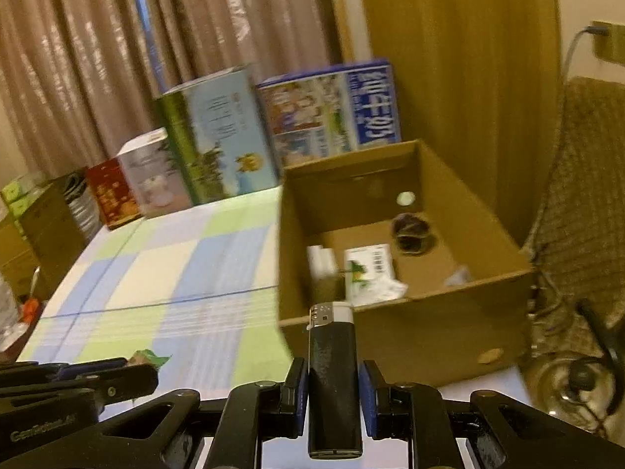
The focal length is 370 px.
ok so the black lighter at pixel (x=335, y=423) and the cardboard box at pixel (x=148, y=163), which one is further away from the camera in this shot The cardboard box.
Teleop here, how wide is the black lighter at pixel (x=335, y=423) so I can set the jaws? 1.6 centimeters.
